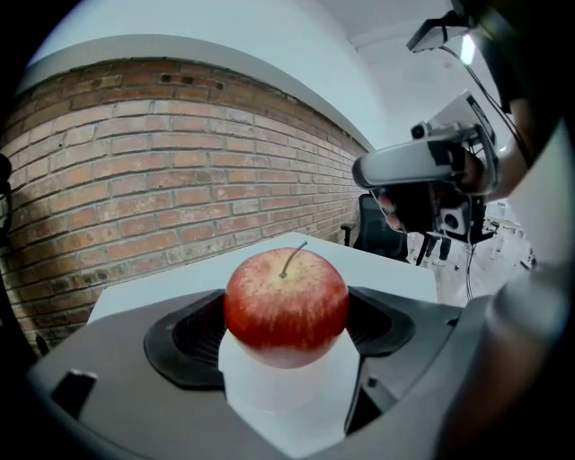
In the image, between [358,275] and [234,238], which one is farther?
[234,238]

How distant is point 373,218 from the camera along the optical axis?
3.770ft

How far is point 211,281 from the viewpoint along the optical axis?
1.015ft

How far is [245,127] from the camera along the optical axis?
16.59 inches

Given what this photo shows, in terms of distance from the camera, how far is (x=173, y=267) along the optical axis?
34.2 cm

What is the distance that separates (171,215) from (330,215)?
0.895 m

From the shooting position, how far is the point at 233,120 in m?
0.384

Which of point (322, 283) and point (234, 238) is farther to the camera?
point (234, 238)

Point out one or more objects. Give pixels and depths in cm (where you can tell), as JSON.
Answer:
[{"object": "apple", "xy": [286, 301], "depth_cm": 5.5}, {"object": "brick wall", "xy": [135, 180]}]

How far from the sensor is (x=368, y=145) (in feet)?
3.723

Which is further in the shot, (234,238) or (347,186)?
(347,186)

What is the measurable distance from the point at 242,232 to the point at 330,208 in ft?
2.152

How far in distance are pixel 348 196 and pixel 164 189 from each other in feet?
4.012

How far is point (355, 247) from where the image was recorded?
1.188m

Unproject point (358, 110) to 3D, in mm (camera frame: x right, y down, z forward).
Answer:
(552, -913, 779)

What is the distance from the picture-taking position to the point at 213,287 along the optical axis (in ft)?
0.942

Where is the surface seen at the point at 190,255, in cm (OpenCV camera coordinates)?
(-30.8, 8.8, 37.8)

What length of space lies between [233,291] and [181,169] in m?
0.431
